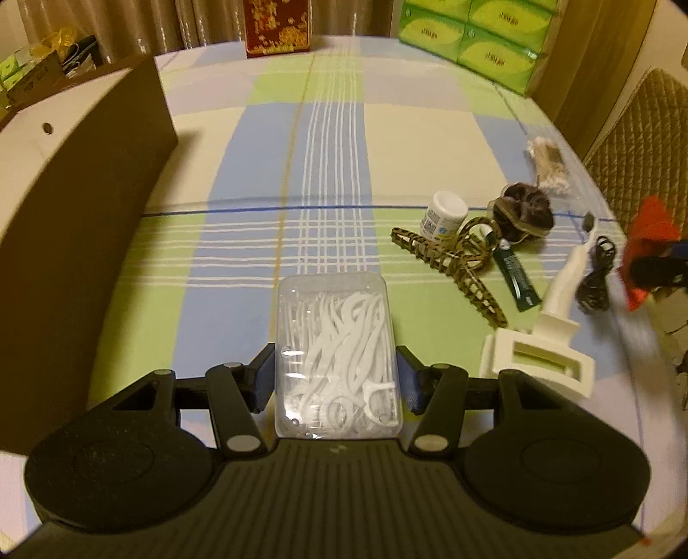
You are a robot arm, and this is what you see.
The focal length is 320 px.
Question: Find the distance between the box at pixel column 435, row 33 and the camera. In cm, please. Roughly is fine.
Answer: In camera coordinates, the box at pixel column 435, row 33 has a depth of 43cm.

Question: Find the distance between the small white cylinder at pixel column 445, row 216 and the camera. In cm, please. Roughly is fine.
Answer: In camera coordinates, the small white cylinder at pixel column 445, row 216 has a depth of 20cm.

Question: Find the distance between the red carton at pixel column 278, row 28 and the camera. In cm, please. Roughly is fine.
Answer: In camera coordinates, the red carton at pixel column 278, row 28 has a depth of 39cm.

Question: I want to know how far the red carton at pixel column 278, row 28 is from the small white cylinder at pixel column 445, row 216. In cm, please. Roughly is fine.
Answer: The real-world distance between the red carton at pixel column 278, row 28 and the small white cylinder at pixel column 445, row 216 is approximately 42cm.

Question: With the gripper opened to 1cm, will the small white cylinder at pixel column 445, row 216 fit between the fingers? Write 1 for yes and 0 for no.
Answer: 0

